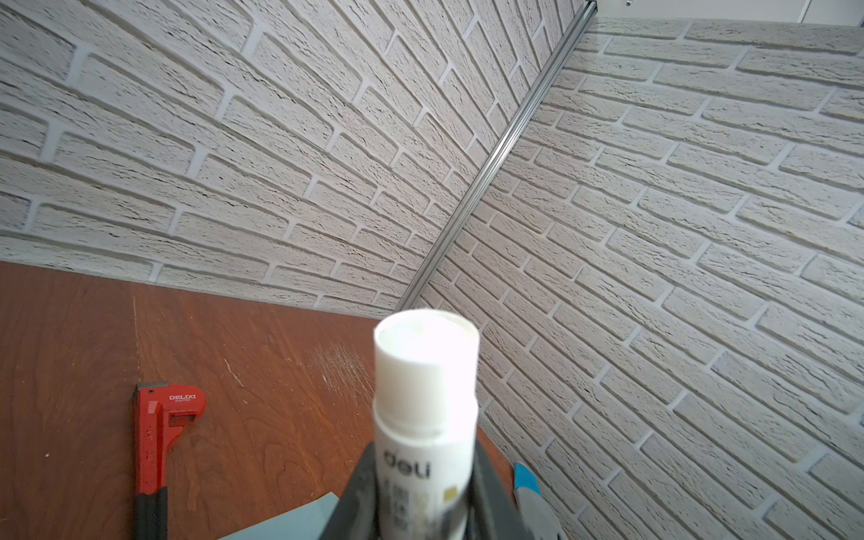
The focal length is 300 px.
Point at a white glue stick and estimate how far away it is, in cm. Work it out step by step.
Location: (427, 342)
Edges: (376, 424), (476, 425)
Span in pixels = sqrt((476 - 376)^2 + (425 - 424)^2) = 100 px
True span ≈ 2.3 cm
Depth = focal length * true span / span in pixels = 300 * 2.3 / 100 = 6.9 cm
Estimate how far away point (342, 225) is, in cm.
68.5
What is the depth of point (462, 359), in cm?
6.3
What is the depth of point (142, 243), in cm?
47.0
